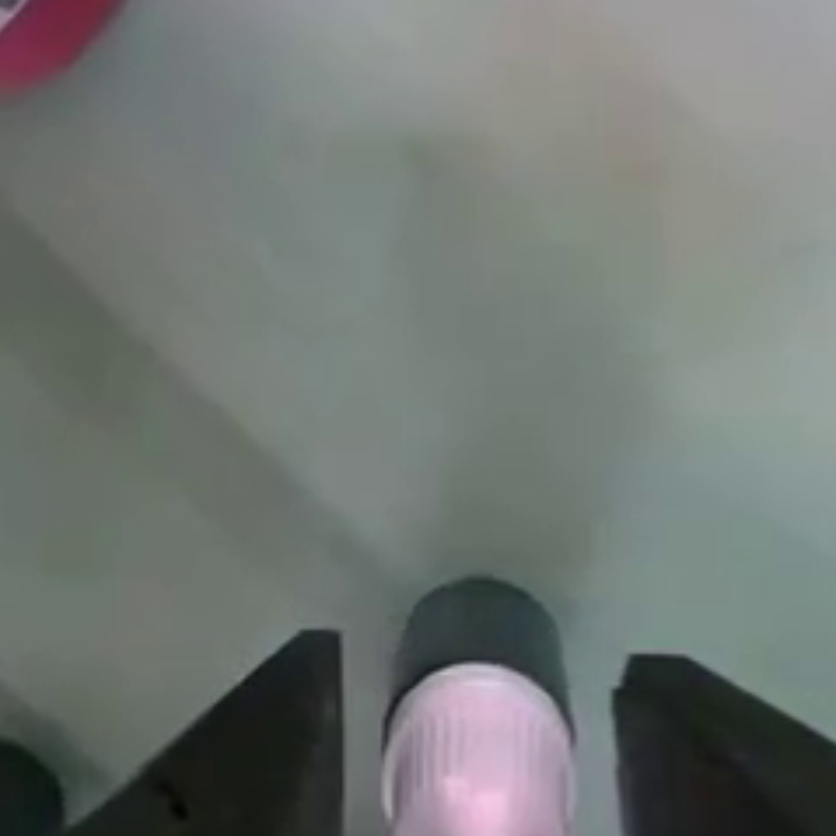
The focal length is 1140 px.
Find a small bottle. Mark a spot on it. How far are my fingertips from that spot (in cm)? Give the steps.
Where the fingertips would meet: at (496, 687), depth ≈ 11.0 cm
Small bottle: at (477, 757), depth ≈ 9.6 cm
Ahead = object depth - fingertip depth = 9.6 - 11.0 = -1.4 cm
Right of the fingertips ≈ -0.3 cm
Down from the fingertips ≈ 0.4 cm
Distance = √(ahead² + right² + down²) = √((-1.4)² + (-0.3)² + 0.4²) = 1.5 cm
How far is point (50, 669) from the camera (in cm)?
13.6
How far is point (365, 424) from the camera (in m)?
0.127
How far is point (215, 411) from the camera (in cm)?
12.7
